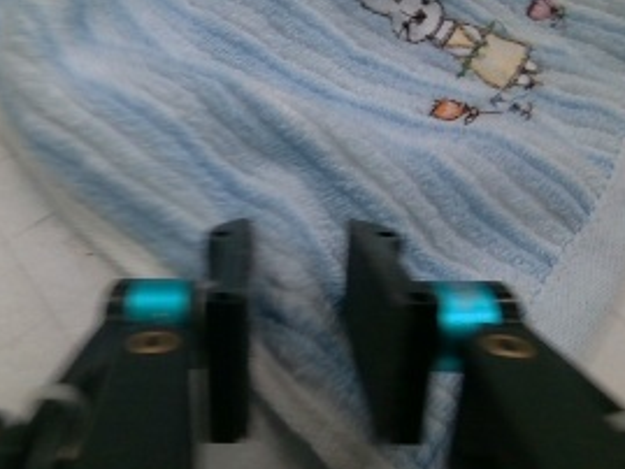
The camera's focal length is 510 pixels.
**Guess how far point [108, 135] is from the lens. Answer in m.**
0.113 m

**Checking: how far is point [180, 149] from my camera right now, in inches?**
4.5 in

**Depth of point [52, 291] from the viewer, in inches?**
4.2 in

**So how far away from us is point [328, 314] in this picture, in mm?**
97 mm

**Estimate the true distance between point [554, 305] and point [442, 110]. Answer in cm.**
5.7 cm

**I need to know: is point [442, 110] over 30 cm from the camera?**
No

